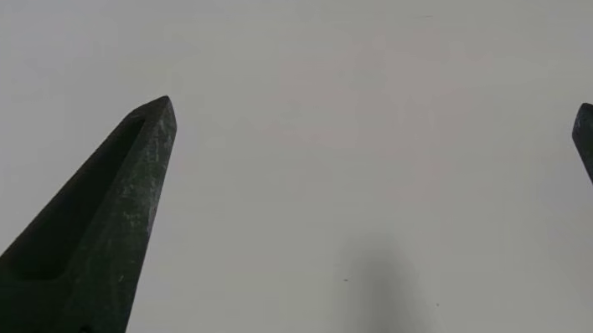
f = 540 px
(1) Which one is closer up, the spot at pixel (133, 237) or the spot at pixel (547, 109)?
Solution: The spot at pixel (133, 237), it seems.
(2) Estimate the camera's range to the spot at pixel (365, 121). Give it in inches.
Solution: Around 9.8 in.
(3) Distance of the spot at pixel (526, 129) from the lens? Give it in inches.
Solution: 9.4 in or so.
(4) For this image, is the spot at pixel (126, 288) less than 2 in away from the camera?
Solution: no
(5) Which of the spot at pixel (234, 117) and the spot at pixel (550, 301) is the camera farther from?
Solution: The spot at pixel (234, 117) is further.
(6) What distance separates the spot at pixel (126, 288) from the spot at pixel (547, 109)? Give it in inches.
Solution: Straight line: 8.4 in.
